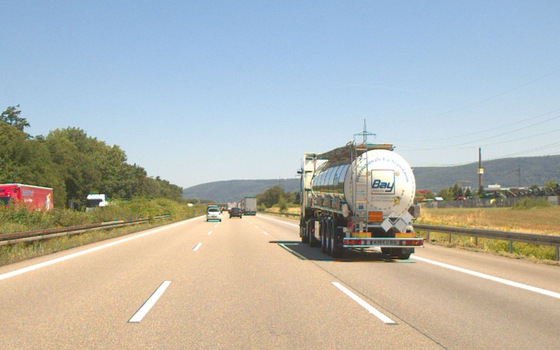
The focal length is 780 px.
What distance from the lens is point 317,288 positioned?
15.1 meters

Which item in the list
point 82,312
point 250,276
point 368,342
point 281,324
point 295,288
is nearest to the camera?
point 368,342

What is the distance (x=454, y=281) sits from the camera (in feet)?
56.0

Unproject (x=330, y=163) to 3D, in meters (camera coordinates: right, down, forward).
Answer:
(1.94, -0.41, 29.89)

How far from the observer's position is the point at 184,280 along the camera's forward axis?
16619 mm

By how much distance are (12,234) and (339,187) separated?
10212 mm

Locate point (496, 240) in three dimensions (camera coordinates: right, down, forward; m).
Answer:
(9.40, 2.73, 34.35)

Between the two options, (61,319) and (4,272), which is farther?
(4,272)

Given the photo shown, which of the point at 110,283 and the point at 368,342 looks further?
the point at 110,283

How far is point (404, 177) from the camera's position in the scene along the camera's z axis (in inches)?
883

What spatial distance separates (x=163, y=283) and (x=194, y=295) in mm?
2215

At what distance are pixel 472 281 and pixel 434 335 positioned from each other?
7863mm

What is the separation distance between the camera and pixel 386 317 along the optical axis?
11.1 meters

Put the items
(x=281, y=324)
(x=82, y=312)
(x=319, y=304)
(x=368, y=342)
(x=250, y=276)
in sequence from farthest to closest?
1. (x=250, y=276)
2. (x=319, y=304)
3. (x=82, y=312)
4. (x=281, y=324)
5. (x=368, y=342)

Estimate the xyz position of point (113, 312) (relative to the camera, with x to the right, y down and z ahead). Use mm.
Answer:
(-2444, 1926, 11360)

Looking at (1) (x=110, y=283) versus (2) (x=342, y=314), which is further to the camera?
(1) (x=110, y=283)

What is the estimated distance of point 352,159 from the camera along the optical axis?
26.6m

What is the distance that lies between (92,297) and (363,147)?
12659mm

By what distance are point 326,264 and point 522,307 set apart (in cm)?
962

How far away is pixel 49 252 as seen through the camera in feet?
82.1

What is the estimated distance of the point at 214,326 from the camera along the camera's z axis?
33.5 ft

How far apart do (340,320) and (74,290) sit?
19.4 ft

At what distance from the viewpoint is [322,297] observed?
13563 mm
